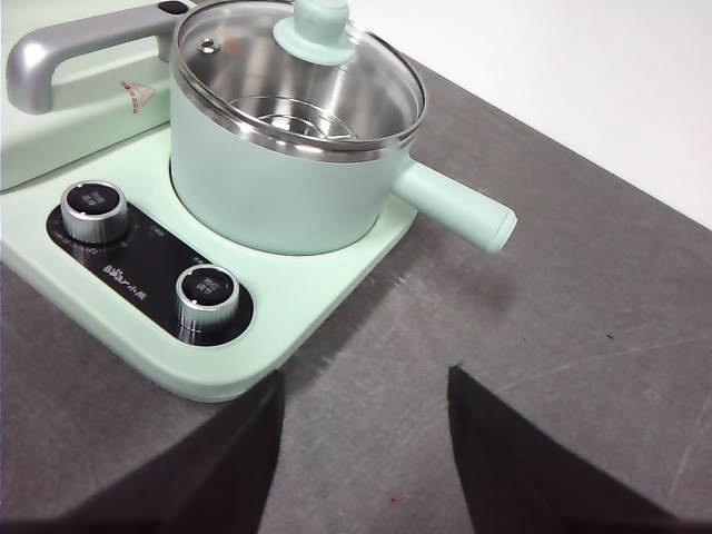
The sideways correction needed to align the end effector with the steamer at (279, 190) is 2 inches left.
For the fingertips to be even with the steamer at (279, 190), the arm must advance 7 inches.
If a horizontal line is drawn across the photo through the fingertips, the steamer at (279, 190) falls above it.
